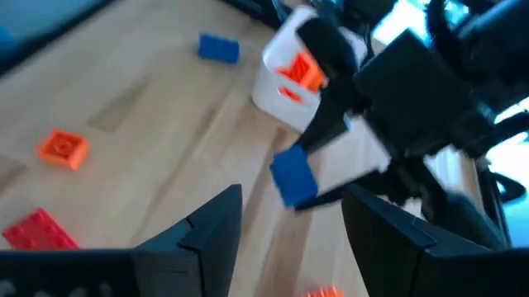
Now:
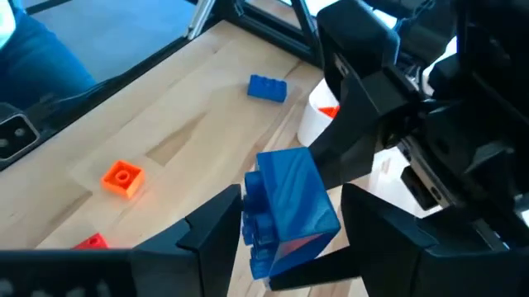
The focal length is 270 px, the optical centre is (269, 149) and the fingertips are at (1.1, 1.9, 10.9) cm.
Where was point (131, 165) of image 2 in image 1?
[72, 134]
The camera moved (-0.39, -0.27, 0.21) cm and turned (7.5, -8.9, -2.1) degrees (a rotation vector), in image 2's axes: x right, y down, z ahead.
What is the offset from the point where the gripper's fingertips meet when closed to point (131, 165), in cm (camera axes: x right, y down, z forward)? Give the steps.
Same point in image 1: (72, 134)
Lens distortion: small
Without the rotation = (72, 134) rotated by (-7.5, 8.9, 2.1) degrees = (130, 163)
Disparity in y = 163 − 165 = -2 px, too small to triangulate
Depth ≈ 30.9 cm
Right of the camera = (x − centre x) × depth ÷ focal length = (131 − 269) × 30.9 ÷ 270 = -15.8 cm
Down from the camera = (y − centre y) × depth ÷ focal length = (165 − 149) × 30.9 ÷ 270 = 1.8 cm
Offset = (right, down, depth) − fingertips = (-15.8, 1.8, 30.9) − (1.1, 1.9, 10.9) = (-16.9, -0.1, 20.0) cm
If I closed now, would that point be between the fingertips? no
